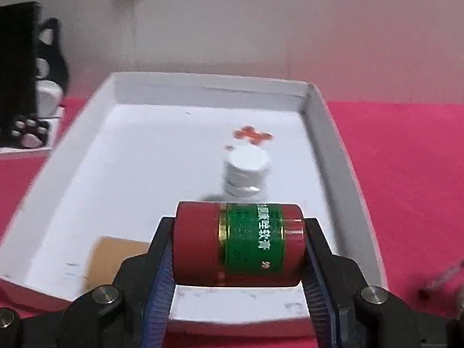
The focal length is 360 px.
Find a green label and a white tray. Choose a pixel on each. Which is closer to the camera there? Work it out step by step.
Green label: pixel (252, 226), depth ≈ 10.3 cm
White tray: pixel (146, 145), depth ≈ 37.0 cm
Compare the depths: 10.3 < 37.0
Closer to the camera: green label
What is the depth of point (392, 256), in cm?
26.0
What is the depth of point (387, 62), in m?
0.456
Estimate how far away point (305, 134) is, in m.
0.403
